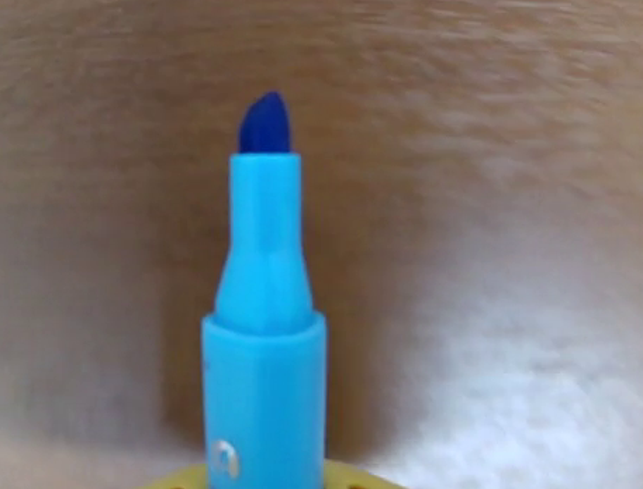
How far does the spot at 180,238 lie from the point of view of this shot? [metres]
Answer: 0.101
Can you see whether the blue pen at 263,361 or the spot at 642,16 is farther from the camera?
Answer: spot at 642,16
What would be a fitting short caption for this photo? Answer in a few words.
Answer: Blue marker with its cap off
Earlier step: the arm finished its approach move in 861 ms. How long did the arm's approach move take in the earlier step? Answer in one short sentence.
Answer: The approach move took 861 ms.
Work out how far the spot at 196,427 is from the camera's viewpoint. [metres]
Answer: 0.109
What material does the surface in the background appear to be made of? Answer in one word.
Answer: Wood
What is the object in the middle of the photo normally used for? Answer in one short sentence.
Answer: It is used for writing, drawing or highlighting.
